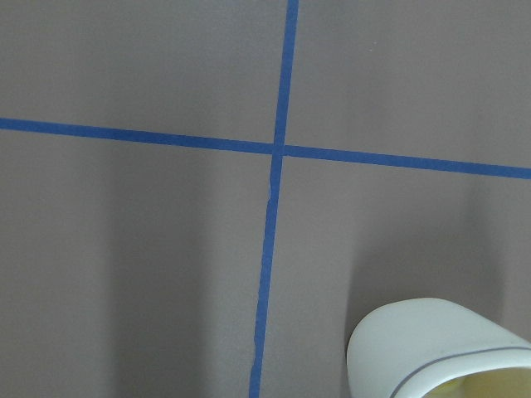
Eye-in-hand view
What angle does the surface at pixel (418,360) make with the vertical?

Approx. 2 deg.

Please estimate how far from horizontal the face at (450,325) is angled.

Approx. 85 deg.

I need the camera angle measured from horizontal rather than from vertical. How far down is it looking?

Approx. 86 deg.

